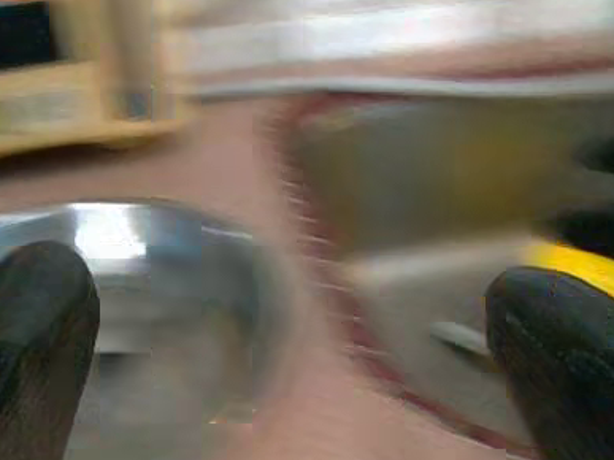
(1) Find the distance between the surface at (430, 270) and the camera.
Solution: 20.0 in
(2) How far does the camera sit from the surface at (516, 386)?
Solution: 3.7 in
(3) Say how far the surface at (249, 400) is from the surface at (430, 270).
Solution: 12.8 in
